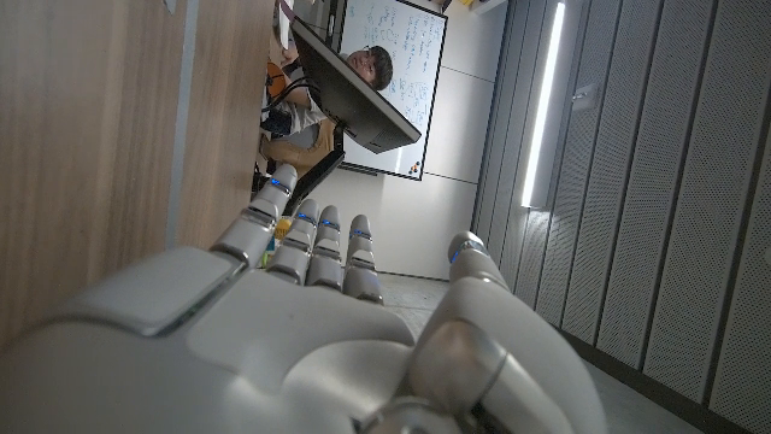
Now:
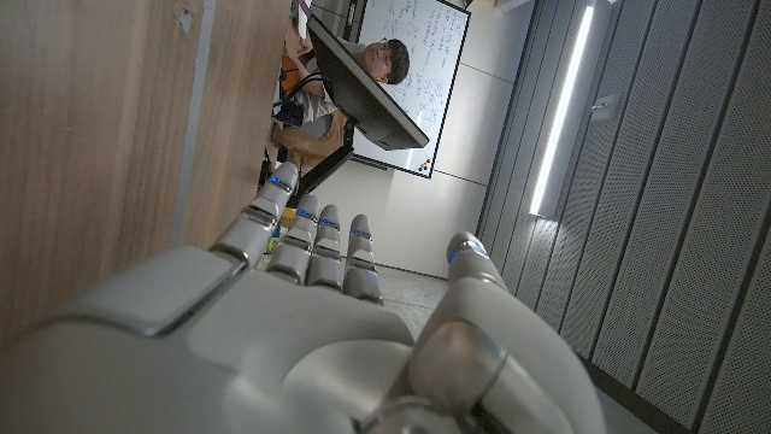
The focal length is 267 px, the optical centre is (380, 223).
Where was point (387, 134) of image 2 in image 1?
[377, 133]
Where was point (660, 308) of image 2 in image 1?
[658, 285]
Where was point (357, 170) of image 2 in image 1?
[347, 177]
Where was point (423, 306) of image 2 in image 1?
[424, 308]
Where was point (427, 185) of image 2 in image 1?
[418, 187]
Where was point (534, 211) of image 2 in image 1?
[526, 203]
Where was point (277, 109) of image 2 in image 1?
[265, 115]
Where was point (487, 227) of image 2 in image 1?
[480, 225]
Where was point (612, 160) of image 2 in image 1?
[597, 147]
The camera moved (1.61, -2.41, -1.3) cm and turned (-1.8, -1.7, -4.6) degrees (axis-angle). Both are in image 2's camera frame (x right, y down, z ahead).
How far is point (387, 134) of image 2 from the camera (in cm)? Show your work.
Same point in image 1: (377, 133)
Lens distortion: small
With the camera's turn undone = (377, 133) rotated by (1.8, 1.7, 4.6) degrees = (393, 124)
Disparity in y = 124 - 134 = -10 px
Pixels from centre = 124 - 223 = -99 px
Depth = (focal length * move down - pixels from centre * move ahead) / disparity = (267 * (-2.41) - (-99) * (-1.3)) / (-10) = (-643.47 - 128.7) / (-10) = -772.17 / (-10) = 77.2 cm
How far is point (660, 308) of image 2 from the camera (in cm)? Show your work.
Same point in image 1: (658, 285)
Lens distortion: small
With the camera's turn undone = (658, 285) rotated by (1.8, 1.7, 4.6) degrees = (667, 301)
Disparity in x = 667 - 660 = 7 px, too small to triangulate
Depth ≈ 111.3 cm
